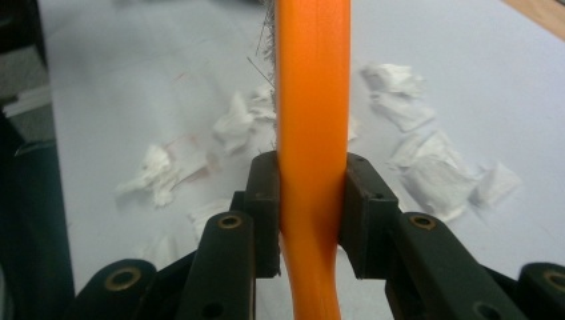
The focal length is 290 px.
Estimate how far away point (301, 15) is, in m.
0.081
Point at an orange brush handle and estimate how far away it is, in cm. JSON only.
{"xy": [312, 22], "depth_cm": 8.1}
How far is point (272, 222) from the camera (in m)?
0.077
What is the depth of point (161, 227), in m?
0.210
